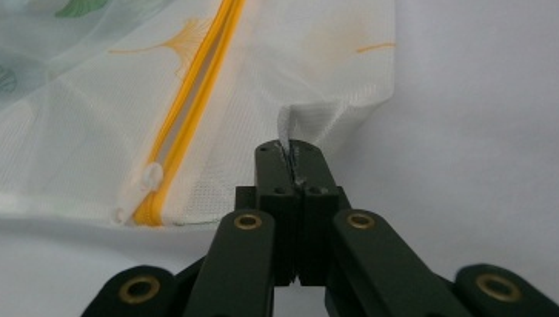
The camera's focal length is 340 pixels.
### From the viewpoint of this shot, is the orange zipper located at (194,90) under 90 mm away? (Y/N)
N

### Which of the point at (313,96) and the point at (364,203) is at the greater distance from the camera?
the point at (313,96)

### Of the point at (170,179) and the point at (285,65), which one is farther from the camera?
the point at (285,65)

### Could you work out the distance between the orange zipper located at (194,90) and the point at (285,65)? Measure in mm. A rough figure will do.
49 mm

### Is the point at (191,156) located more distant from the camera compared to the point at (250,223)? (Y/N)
Y

